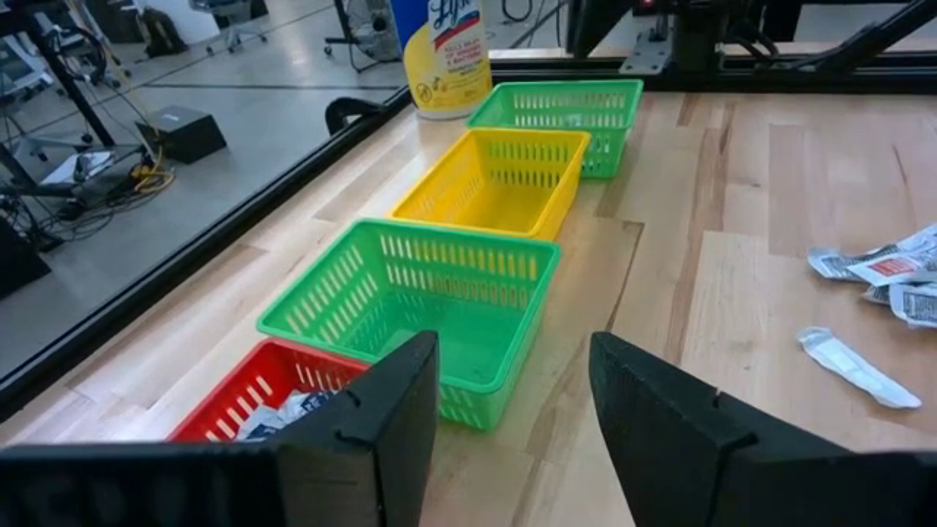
**Question:** Would the gripper have to move left or right to meet the red plastic bin @ <284, 366>?
(A) right (B) left
**Answer:** B

**Question:** Based on the wrist camera, what up or down move of the end effector aligns it with the red plastic bin @ <284, 366>?
(A) 3.4 inches up (B) 3.4 inches down
**Answer:** B

**Question:** What distance is the yellow bin @ <495, 189> from the camera at?
(A) 17.5 inches (B) 32.2 inches
**Answer:** A

**Question:** How far forward along the gripper's axis does the red plastic bin @ <284, 366> sit relative to the gripper's fingertips?
(A) 2.5 inches (B) 5.1 inches (C) 3.6 inches
**Answer:** B

